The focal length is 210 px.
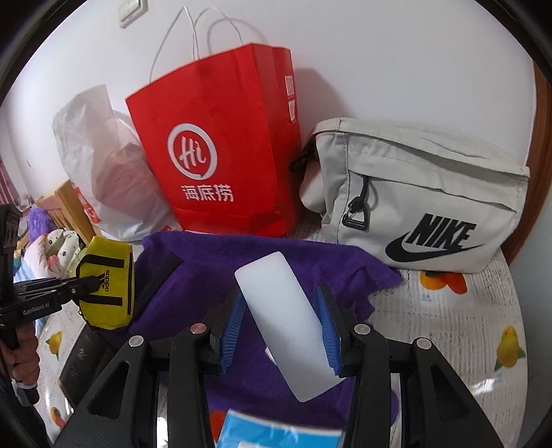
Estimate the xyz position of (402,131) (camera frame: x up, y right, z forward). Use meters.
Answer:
(0.112, 0.133, 0.183)

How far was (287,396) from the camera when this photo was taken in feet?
0.541

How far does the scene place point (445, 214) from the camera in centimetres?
18.6

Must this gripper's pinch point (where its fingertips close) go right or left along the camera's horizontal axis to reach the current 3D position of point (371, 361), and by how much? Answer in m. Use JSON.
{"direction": "right", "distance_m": 0.028}

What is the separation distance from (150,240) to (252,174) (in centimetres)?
22.0

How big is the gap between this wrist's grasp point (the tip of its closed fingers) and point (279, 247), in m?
0.153

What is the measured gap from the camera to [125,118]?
1.135 ft

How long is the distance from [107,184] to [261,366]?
37.1cm

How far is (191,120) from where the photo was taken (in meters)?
0.217

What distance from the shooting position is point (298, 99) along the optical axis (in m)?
0.281

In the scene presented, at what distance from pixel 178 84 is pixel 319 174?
21.9cm

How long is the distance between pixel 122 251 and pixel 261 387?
0.222 meters

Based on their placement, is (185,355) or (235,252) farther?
(235,252)

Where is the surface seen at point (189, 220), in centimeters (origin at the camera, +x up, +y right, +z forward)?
(2.6, -16.6, 36.0)

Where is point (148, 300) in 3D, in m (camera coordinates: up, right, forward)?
(-0.100, -0.201, 0.268)

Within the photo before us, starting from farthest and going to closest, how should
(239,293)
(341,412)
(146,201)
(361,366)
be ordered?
1. (146,201)
2. (341,412)
3. (239,293)
4. (361,366)

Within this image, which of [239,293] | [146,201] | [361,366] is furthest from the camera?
[146,201]

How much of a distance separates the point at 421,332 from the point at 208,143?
1.131 feet

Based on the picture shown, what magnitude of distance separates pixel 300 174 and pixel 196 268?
0.214m

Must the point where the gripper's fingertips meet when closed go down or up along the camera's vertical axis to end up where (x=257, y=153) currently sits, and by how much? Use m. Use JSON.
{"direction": "up", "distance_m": 0.130}

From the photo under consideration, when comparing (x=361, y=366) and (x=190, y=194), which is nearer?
(x=361, y=366)

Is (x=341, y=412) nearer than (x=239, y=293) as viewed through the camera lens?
No

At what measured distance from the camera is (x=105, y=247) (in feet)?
0.612

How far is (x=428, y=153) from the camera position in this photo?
0.177 meters

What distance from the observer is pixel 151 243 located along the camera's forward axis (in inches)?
12.45

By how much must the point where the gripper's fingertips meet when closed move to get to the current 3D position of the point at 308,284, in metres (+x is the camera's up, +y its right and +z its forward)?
(-0.026, 0.034, 0.131)

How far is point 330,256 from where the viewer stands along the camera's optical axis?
0.261 meters
